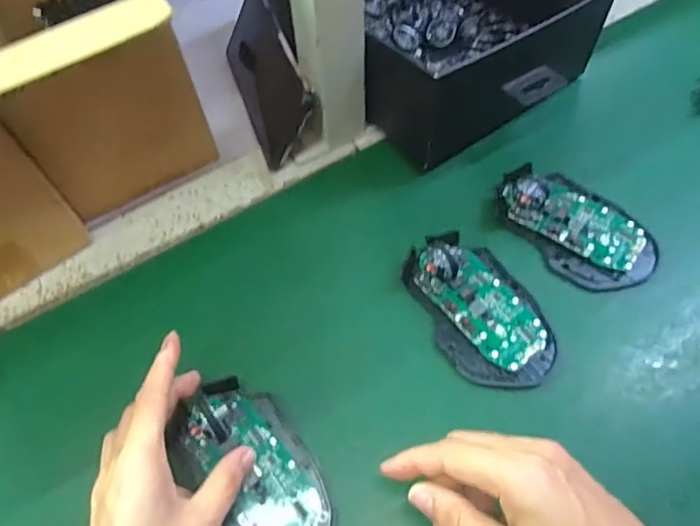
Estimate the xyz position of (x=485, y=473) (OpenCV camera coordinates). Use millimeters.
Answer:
(62, 97, 280)

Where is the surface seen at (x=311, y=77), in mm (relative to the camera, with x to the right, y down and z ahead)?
(-31, -145, 423)

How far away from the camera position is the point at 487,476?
28.0 centimetres

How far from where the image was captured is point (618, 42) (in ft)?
1.789

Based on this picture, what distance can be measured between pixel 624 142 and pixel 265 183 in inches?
12.25

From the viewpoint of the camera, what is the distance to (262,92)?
0.600 metres

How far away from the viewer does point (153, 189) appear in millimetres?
460

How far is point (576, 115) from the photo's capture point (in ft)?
1.651

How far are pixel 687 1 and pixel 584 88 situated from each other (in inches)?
7.01

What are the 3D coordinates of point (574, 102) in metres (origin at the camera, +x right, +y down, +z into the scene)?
(0.198, -0.145, 0.510)

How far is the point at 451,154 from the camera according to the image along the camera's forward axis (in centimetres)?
47.2

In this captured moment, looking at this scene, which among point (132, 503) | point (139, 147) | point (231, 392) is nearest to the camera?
point (132, 503)

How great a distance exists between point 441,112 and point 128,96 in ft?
0.793

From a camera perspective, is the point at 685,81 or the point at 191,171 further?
the point at 685,81

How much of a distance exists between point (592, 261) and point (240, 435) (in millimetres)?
271

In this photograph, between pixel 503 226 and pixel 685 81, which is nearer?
pixel 503 226

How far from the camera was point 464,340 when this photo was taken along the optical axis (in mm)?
390

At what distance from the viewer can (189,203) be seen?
0.455 meters

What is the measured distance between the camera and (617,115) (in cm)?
51.2

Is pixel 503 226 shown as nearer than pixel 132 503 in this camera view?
No

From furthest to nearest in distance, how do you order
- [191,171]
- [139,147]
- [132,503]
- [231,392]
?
[191,171] > [139,147] > [231,392] > [132,503]

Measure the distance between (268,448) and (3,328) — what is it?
22.9cm

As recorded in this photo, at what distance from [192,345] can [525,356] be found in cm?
23.3
